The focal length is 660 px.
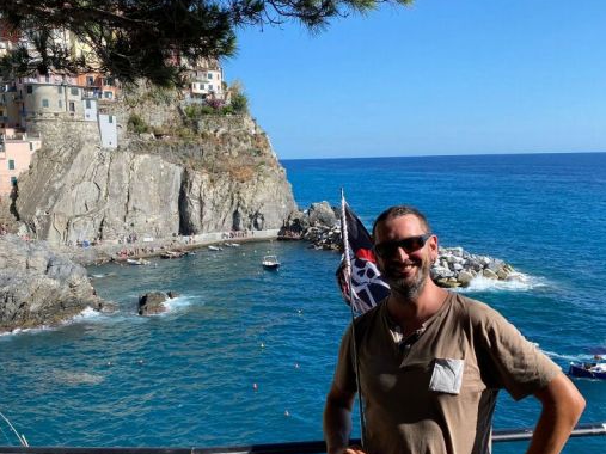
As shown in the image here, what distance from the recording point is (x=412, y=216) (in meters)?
2.74

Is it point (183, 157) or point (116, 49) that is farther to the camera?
point (183, 157)

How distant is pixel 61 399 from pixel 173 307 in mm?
14722

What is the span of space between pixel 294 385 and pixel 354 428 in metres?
4.38

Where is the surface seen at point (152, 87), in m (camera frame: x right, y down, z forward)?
(-1.74, -1.61, 7.63)

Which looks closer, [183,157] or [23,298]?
[23,298]

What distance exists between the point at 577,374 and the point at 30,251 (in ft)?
104

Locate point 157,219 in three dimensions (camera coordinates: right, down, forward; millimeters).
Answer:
(-13884, -735, 62293)

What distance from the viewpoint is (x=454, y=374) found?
2.48 m

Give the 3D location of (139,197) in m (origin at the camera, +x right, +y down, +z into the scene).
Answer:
(-15.34, -2.74, 61.27)

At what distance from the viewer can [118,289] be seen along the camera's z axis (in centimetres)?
4423

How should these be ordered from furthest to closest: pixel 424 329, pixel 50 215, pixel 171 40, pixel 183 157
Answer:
1. pixel 183 157
2. pixel 50 215
3. pixel 171 40
4. pixel 424 329

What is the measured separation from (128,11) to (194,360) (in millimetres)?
24765

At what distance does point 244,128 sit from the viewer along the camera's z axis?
75128mm

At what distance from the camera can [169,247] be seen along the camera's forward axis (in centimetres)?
6055

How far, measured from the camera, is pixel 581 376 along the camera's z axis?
25983mm

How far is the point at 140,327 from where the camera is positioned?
35.0 m

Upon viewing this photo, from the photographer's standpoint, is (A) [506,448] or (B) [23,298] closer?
(A) [506,448]

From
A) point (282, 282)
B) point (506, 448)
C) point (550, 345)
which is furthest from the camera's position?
point (282, 282)

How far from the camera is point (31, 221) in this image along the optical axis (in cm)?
5382

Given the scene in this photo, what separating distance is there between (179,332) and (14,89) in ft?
131

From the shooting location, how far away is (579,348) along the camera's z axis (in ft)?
99.1

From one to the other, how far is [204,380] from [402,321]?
25.5 meters
